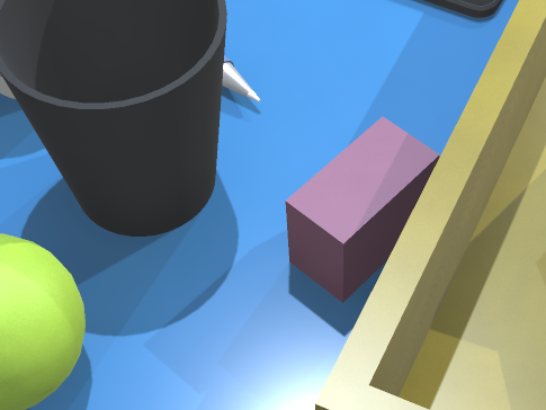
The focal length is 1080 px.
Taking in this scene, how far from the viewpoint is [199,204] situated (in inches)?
19.00

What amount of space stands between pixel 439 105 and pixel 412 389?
15.4cm

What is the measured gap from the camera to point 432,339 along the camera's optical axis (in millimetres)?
441

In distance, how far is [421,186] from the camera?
44.9 centimetres

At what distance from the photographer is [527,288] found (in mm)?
452

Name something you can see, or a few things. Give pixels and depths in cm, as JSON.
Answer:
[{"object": "cup", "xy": [118, 58], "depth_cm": 48.5}, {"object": "block", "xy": [357, 207], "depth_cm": 43.0}]

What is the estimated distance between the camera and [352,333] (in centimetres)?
36.2

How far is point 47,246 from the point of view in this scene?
48.1 cm

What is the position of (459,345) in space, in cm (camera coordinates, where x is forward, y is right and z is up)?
(43.8, 7.6, -5.7)

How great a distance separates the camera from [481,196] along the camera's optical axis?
45.2 centimetres

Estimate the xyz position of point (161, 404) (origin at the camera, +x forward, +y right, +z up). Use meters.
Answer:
(0.433, -0.044, -0.080)

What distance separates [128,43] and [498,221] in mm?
180

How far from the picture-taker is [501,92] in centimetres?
42.2
